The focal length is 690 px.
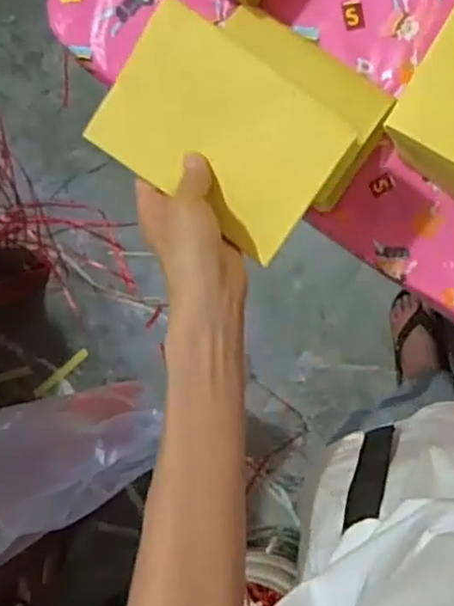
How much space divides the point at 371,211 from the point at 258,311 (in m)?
0.773

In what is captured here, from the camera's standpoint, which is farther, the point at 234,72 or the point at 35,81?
the point at 35,81

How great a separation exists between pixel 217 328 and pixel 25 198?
1.173 m

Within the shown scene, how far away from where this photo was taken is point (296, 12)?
0.621 meters

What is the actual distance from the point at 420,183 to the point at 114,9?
0.330 meters

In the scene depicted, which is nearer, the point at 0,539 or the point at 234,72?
the point at 234,72

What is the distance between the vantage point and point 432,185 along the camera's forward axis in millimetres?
596

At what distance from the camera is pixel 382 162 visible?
23.79 inches

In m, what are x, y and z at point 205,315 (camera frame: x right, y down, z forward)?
(-0.012, 0.007, 0.431)

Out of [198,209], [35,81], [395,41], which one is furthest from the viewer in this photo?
[35,81]

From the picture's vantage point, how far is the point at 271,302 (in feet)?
4.507

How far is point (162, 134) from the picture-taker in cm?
48.6

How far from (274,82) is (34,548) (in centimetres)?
84.7

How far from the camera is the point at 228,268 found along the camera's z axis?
440 millimetres

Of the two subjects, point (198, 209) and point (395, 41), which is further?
point (395, 41)

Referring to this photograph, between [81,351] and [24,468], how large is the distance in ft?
2.219

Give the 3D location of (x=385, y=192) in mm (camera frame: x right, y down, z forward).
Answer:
(144, -101, 607)

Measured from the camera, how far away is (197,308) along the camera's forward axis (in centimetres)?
42.8

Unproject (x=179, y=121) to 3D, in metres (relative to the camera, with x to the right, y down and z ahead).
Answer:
(-0.032, -0.127, 0.485)

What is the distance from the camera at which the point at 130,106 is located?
0.484 meters

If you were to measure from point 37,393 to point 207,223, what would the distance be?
3.820 feet

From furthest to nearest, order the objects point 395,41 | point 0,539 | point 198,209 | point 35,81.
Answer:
1. point 35,81
2. point 0,539
3. point 395,41
4. point 198,209

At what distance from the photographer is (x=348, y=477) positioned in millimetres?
491
